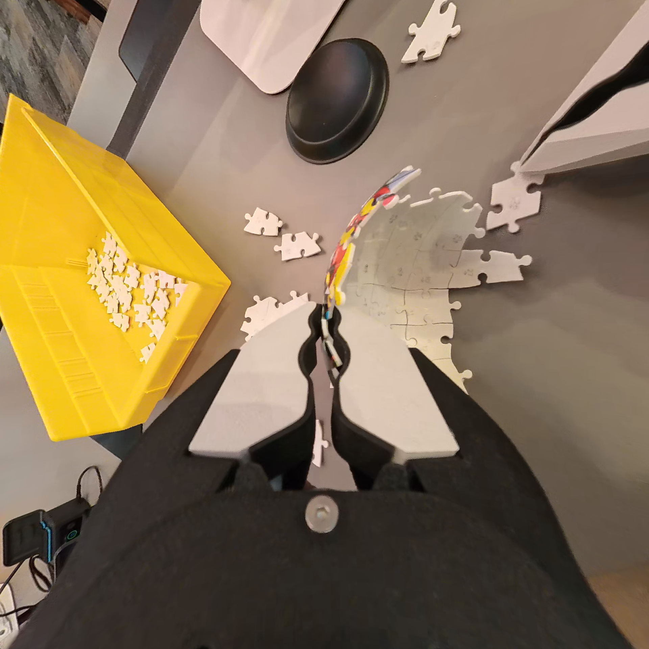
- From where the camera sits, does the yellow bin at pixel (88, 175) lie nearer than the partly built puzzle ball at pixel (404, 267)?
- no
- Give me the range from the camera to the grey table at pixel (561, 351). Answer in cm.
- approx. 15.9cm
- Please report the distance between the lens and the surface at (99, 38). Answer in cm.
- approx. 38.4cm
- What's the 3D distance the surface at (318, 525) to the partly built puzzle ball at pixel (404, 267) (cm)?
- approx. 15.7cm
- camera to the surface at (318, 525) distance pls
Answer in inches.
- approx. 2.0in
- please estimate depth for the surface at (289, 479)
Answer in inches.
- approx. 9.4in
